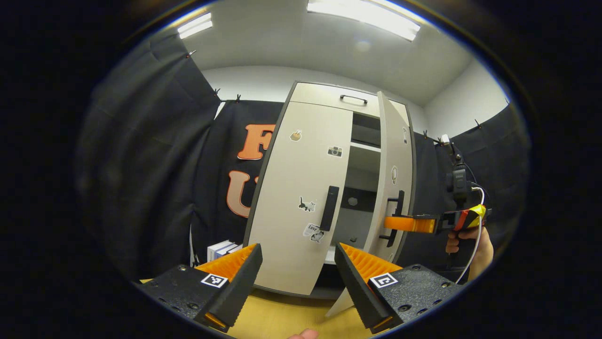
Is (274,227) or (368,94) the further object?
(368,94)

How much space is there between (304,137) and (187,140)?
78.9 cm

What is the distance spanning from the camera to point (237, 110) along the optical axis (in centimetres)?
109.1

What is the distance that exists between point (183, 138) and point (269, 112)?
66.9 cm

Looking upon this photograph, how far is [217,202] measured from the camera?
954 millimetres

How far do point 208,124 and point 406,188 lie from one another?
4.245ft

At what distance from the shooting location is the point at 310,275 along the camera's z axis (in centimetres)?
40.5

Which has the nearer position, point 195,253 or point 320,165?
point 320,165

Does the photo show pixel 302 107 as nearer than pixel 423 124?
Yes

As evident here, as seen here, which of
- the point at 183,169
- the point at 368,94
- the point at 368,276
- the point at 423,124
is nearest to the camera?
the point at 368,276

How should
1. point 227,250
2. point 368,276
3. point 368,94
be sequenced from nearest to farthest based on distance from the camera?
point 368,276 → point 227,250 → point 368,94

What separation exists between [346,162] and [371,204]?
40.9 cm

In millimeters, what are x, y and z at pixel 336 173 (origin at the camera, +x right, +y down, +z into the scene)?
(121, 2, 471)

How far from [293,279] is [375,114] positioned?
76.8cm

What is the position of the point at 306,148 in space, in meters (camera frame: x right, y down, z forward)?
(0.024, -0.092, 0.497)

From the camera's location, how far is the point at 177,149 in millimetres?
672

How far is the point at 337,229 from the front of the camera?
28.37 inches

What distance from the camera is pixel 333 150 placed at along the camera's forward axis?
0.49 meters

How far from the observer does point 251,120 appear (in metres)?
1.06

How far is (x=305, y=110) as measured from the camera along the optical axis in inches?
21.16

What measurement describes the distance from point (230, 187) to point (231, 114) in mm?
686

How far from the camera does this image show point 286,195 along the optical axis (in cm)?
46.4

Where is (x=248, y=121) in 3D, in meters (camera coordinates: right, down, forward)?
(-0.391, -0.443, 1.055)
